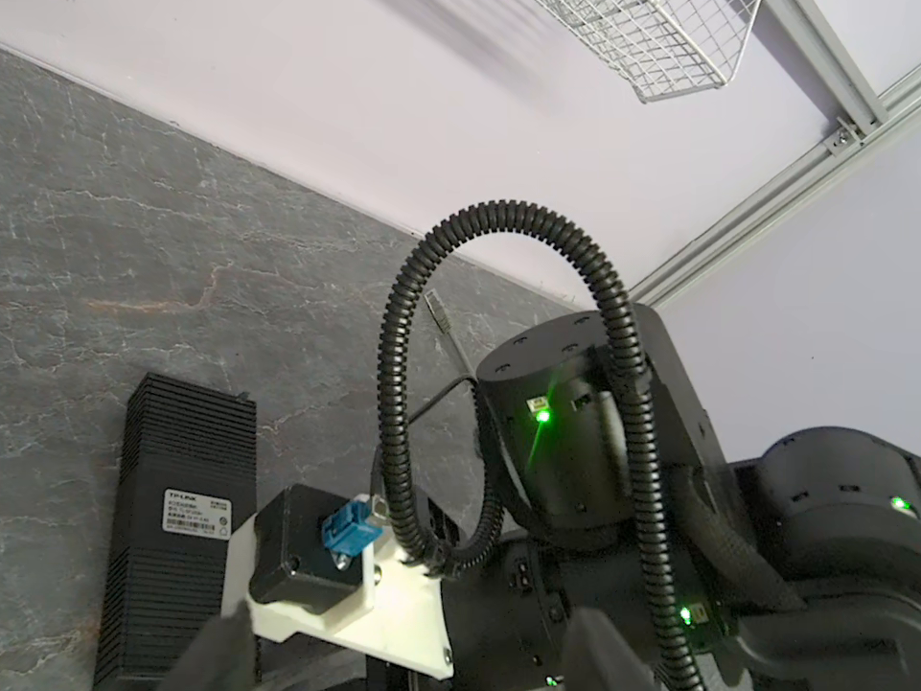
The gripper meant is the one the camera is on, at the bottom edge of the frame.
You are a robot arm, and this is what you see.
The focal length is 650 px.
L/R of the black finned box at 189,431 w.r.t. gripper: Left
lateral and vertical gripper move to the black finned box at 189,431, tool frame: Left by 0.107 metres / down by 0.134 metres
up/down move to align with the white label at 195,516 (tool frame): Down by 0.153 metres
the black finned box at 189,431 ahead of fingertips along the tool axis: 0.218 metres
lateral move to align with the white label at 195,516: Left by 0.096 metres
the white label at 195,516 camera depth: 0.322 metres
